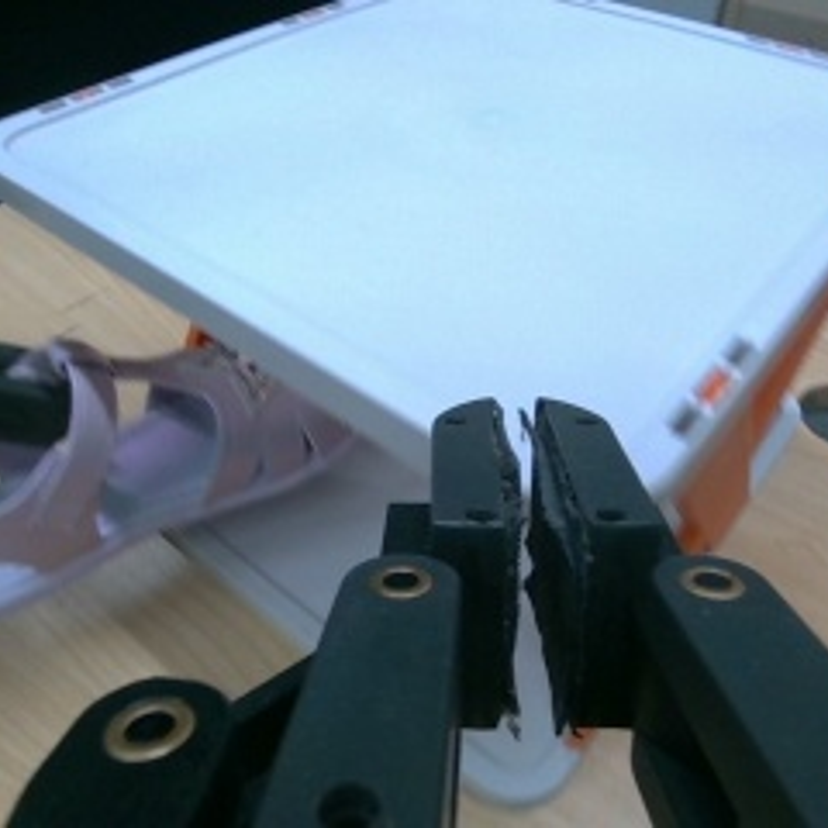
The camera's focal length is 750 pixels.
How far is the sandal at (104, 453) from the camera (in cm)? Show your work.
Actual span: about 7.5 cm
Edge pixels: (57, 342), (140, 536)
Span in pixels = sqrt((140 - 57)^2 + (536 - 342)^2) = 211 px
Distance from the camera = focal length * actual span / span in pixels = 750 * 7.5 / 211 = 26.7 cm
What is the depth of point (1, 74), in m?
1.015
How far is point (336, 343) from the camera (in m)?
0.165
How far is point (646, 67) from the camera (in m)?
0.288
